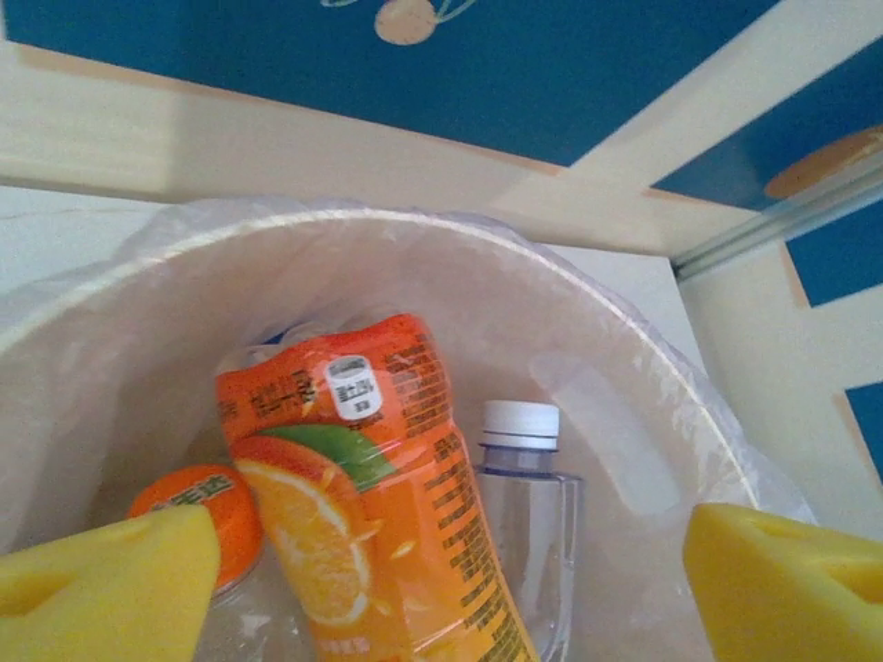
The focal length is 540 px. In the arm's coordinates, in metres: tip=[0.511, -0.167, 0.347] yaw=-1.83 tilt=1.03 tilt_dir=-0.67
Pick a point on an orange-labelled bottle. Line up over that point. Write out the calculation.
Orange-labelled bottle: pixel (373, 510)
Spot straight below the gripper: (344, 549)
Gap right in the image ≈ 0.004 m
Gap up in the image ≈ 0.008 m
Image right, in the arm's axes = (cos(yaw), sin(yaw)) = (cos(-1.83), sin(-1.83)) = (-0.256, -0.967)
Image up, in the arm's axes = (-sin(yaw), cos(yaw)) = (0.967, -0.256)
Move = gap right × image right + gap up × image up = 0.004 × (-0.256, -0.967) + 0.008 × (0.967, -0.256) = (0.007, -0.006) m
Target = tip + move = (0.511, -0.167) + (0.007, -0.006) = (0.518, -0.173) m
Distance to move = √(0.007² + (-0.006)²) = 0.009 m
Lined up before the move (within 0.02 m)? 0.009 < 0.02, so yes
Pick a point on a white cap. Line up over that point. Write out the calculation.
White cap: pixel (520, 422)
Spot straight below the gripper: (344, 549)
Gap right in the image ≈ 0.084 m
Gap up in the image ≈ 0.052 m
Image right, in the arm's axes = (cos(yaw), sin(yaw)) = (cos(-1.83), sin(-1.83)) = (-0.256, -0.967)
Image up, in the arm's axes = (-sin(yaw), cos(yaw)) = (0.967, -0.256)
Move = gap right × image right + gap up × image up = 0.084 × (-0.256, -0.967) + 0.052 × (0.967, -0.256) = (0.029, -0.095) m
Target = tip + move = (0.511, -0.167) + (0.029, -0.095) = (0.540, -0.262) m
Distance to move = √(0.029² + (-0.095)²) = 0.099 m
Lined up before the move (within 0.02 m)? 0.099 ≥ 0.02, so no
